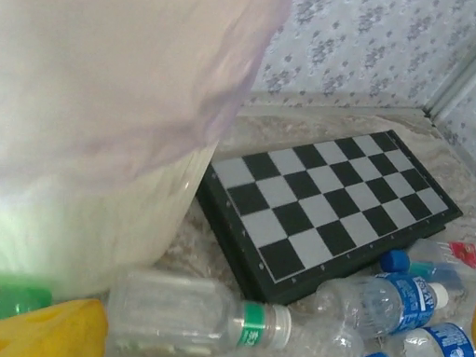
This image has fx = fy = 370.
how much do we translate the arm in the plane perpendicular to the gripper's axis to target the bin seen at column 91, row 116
Slide 8.2 centimetres to the left and 3.1 centimetres up.

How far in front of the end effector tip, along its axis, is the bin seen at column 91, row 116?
Close to 7.8 centimetres.

